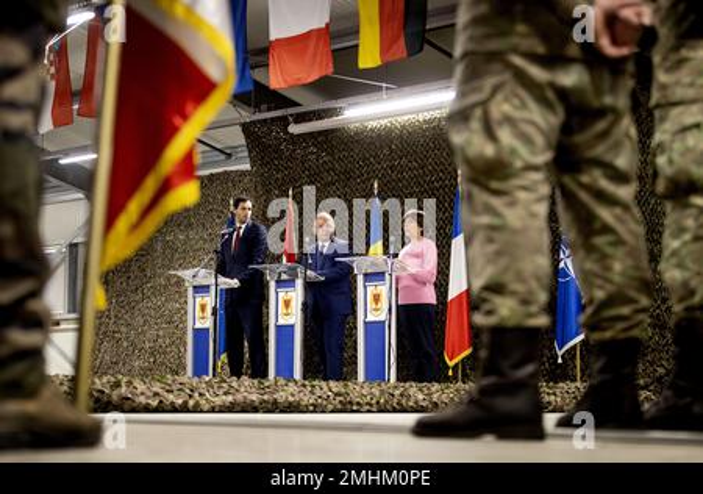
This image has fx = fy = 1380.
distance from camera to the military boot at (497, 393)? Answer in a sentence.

The camera is 3.04m from the military boot at (497, 393).

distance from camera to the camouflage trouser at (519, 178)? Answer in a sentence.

The camera is 3.10m from the camouflage trouser at (519, 178).

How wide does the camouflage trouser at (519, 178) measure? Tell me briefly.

Looks like 0.39m.

